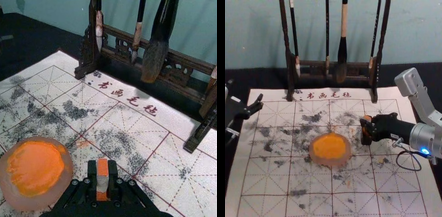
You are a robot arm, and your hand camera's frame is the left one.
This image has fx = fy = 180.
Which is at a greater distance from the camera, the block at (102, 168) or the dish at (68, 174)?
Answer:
The dish is further.
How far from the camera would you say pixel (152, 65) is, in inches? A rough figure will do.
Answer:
The depth is 10 inches.
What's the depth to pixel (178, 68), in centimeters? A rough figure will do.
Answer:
I'd say 27 centimeters.
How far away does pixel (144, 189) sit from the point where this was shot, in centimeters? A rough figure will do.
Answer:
The camera is 23 centimeters from pixel (144, 189).
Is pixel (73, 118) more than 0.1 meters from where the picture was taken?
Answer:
yes
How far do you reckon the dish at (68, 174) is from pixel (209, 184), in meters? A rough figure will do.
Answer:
About 0.18 meters apart.
